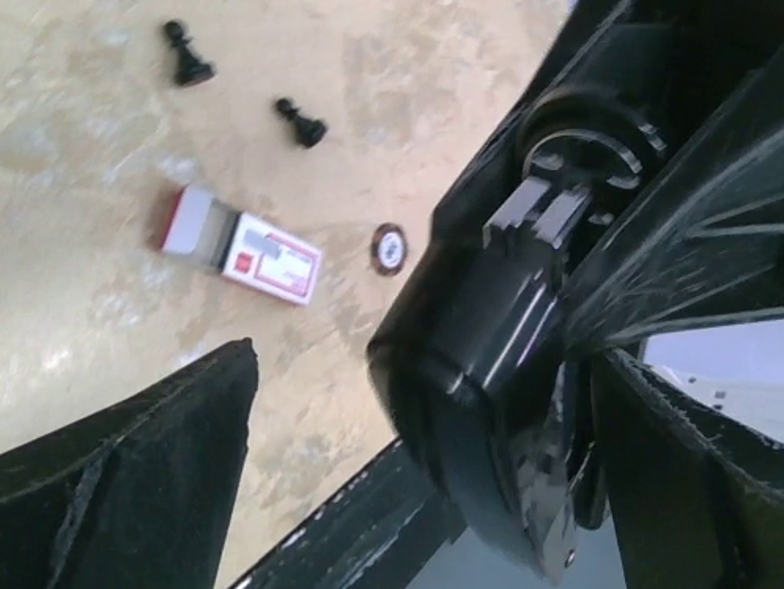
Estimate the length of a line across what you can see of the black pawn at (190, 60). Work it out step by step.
Real size ≈ 3.2 cm
Edges: (183, 26), (195, 83)
Apparent size = √((195 - 183)² + (83 - 26)²) = 58 px
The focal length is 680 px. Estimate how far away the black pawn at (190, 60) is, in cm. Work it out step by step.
Distance from the camera = focal length × real size / apparent size = 680 × 3.2 / 58 = 37.5 cm
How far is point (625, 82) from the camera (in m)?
0.172
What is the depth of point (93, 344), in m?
0.322
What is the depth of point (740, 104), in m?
0.132
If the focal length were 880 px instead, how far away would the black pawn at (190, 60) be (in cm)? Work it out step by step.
Distance from the camera = focal length × real size / apparent size = 880 × 3.2 / 58 = 48.6 cm
